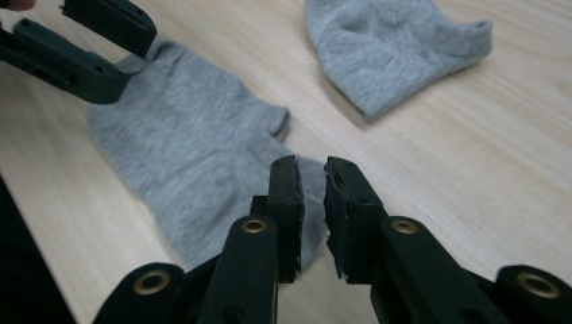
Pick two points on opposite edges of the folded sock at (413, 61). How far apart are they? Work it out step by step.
Actual span ≈ 8.3 cm
Endpoints: (317, 61), (478, 61)
Apparent span = 478 − 317 = 161 px
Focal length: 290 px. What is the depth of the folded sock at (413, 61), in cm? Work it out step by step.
Depth = focal length × actual span / apparent span = 290 × 8.3 / 161 = 15.0 cm
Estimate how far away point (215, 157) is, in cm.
14.7
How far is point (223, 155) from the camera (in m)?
0.15
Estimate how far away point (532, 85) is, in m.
0.15
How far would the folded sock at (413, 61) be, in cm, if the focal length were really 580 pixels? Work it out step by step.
Depth = focal length × actual span / apparent span = 580 × 8.3 / 161 = 29.9 cm
